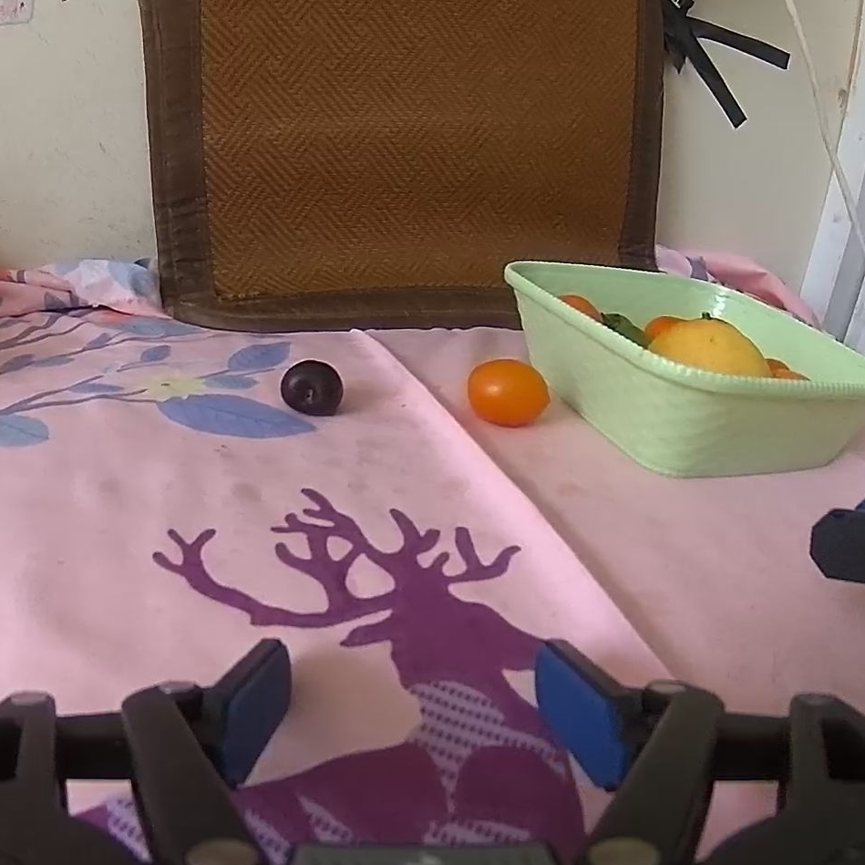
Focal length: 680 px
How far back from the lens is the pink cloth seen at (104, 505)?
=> 0.214 metres
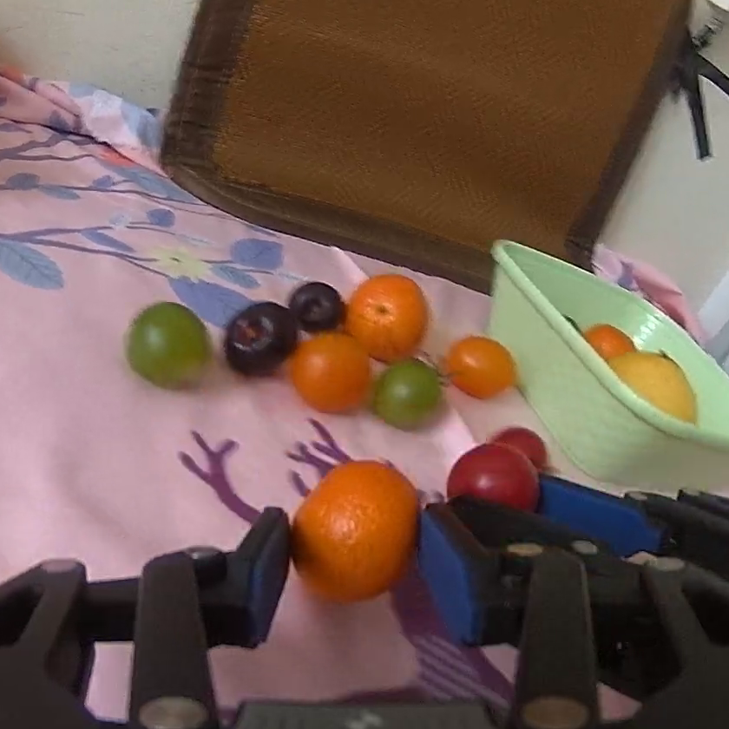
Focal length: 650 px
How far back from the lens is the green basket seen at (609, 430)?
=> 0.286 metres
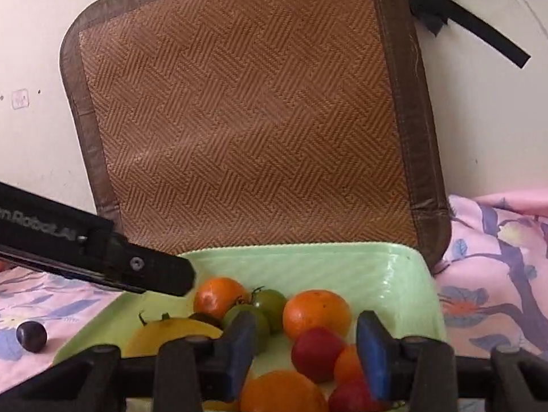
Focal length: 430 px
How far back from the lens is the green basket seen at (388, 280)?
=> 0.269 metres
